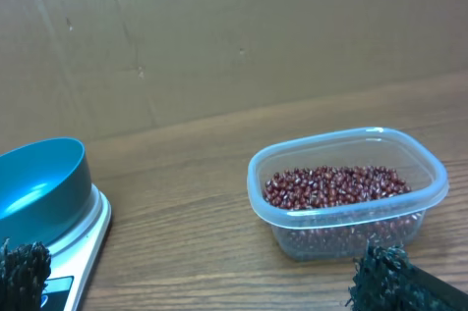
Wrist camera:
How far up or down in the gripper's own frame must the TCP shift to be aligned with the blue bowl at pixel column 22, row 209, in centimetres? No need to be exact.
The up/down offset of the blue bowl at pixel column 22, row 209 from the tool axis, in the gripper frame, is 10 cm down.

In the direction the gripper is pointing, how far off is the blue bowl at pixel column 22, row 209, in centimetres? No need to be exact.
The fingertips would draw level with the blue bowl at pixel column 22, row 209 after a forward move of 17 cm.

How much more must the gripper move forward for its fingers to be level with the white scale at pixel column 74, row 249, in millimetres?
The gripper's remaining advance to be level with the white scale at pixel column 74, row 249 is 193 mm.

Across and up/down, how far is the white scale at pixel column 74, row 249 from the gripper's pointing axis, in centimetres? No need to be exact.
In gripper coordinates, pointing the fingers straight at the white scale at pixel column 74, row 249 calls for a shift of 14 cm left and 18 cm down.

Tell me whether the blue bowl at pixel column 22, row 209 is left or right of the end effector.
To reach the blue bowl at pixel column 22, row 209, the hand has to go left.

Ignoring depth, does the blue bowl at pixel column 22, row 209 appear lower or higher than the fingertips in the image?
The blue bowl at pixel column 22, row 209 is higher in the image.

